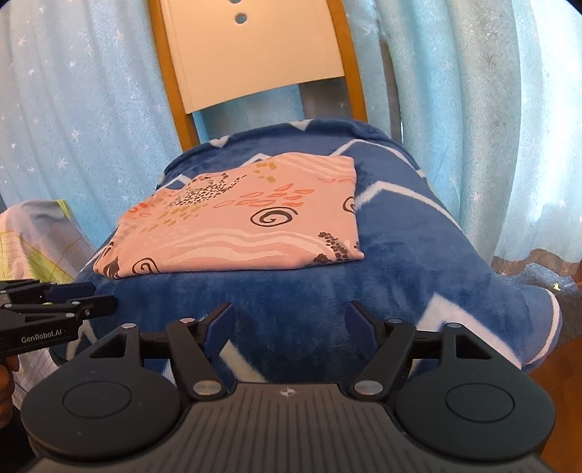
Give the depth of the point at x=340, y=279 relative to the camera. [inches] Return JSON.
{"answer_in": 7}

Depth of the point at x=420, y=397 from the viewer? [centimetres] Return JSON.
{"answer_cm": 5}

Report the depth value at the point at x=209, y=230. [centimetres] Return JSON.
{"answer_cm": 25}

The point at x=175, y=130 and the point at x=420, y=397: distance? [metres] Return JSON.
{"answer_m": 0.62}

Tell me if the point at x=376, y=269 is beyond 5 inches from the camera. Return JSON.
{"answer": true}

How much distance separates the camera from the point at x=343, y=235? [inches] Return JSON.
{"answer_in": 8}

